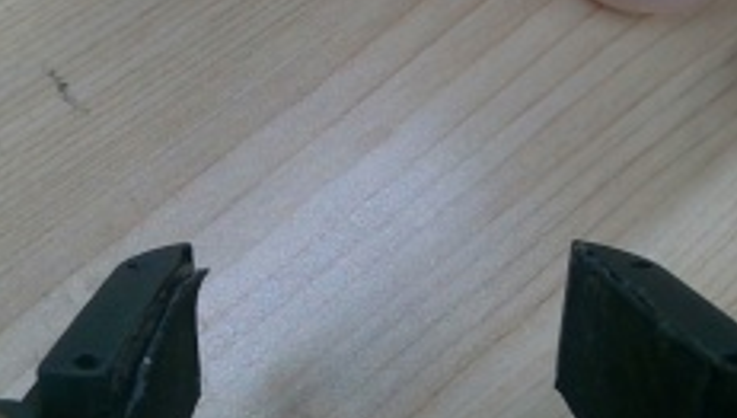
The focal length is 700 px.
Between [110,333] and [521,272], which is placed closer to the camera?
[110,333]

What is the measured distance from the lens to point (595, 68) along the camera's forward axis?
175 mm

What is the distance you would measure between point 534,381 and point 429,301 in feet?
0.093

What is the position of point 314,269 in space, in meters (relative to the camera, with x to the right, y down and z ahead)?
(-0.013, 0.014, 0.159)

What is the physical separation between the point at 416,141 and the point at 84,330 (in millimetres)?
107

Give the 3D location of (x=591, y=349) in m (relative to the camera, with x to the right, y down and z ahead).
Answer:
(0.030, 0.019, 0.095)

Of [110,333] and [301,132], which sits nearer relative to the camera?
[110,333]

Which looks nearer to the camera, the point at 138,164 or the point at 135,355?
the point at 135,355

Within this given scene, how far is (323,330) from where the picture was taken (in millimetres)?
155

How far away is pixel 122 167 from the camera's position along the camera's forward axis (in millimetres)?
166

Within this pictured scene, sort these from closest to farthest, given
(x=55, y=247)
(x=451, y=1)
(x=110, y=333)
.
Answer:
(x=110, y=333)
(x=55, y=247)
(x=451, y=1)

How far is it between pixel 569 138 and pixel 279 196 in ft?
0.230

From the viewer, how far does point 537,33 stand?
178 mm

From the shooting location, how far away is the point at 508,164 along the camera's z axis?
0.167 meters

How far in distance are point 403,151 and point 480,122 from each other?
2.0 cm

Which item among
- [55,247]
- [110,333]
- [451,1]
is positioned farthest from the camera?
[451,1]

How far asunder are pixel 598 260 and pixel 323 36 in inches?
4.08

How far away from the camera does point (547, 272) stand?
0.160 meters

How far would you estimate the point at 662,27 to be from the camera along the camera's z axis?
179 millimetres

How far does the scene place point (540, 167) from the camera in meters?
0.167

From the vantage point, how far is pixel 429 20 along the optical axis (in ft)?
0.585

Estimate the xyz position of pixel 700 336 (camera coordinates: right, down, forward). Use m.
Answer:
(0.035, 0.014, 0.077)

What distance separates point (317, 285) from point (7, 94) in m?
0.093
